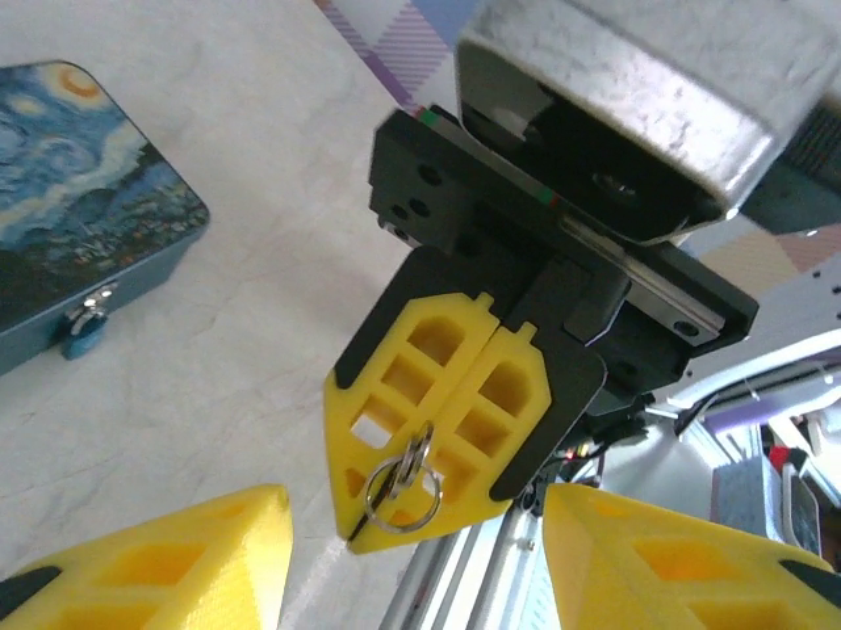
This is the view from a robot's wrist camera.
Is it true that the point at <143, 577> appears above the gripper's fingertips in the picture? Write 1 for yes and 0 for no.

0

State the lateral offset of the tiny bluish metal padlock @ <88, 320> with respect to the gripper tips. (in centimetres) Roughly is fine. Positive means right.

-18

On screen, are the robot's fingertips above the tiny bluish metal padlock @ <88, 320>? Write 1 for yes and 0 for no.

0

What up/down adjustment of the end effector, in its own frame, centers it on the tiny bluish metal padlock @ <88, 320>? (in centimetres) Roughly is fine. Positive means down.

6

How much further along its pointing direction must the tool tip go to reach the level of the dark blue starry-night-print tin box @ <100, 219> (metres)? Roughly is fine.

0.21

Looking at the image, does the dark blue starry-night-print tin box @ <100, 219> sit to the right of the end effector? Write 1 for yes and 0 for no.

0

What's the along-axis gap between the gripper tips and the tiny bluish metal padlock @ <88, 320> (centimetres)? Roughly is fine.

19

